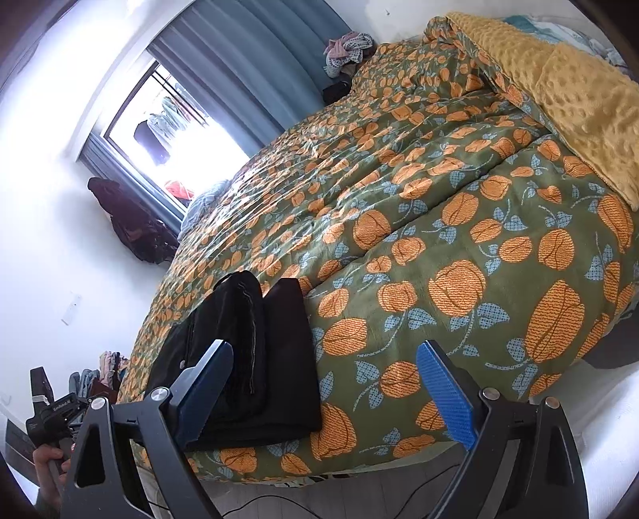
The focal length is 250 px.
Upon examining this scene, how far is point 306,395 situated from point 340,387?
0.030 meters

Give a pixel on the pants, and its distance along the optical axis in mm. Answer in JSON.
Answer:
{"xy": [256, 351], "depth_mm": 239}

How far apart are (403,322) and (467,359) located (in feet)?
0.196

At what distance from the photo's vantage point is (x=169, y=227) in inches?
96.37

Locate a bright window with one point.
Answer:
(183,132)

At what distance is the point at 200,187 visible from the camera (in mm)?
3023

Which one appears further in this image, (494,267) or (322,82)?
(322,82)

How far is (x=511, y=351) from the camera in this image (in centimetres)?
12.4

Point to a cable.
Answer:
(266,496)

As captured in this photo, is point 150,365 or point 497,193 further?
point 150,365

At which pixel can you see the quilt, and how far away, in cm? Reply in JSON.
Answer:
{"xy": [459, 248], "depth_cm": 19.4}

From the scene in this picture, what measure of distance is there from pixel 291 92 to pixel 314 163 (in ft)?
5.921

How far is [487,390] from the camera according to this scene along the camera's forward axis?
0.067 m

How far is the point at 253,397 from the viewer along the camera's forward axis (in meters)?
0.203

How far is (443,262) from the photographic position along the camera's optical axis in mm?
195

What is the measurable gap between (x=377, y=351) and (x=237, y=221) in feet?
2.099

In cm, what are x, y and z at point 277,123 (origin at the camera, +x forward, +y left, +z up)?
(207.6, 45.9, 150.0)

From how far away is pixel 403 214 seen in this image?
260 millimetres

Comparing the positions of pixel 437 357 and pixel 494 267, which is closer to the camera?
pixel 437 357

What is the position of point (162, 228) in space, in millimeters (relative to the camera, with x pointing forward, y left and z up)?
(2305, 1806, 520)

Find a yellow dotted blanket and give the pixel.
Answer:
(567, 92)

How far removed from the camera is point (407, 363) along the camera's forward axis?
16.2 centimetres
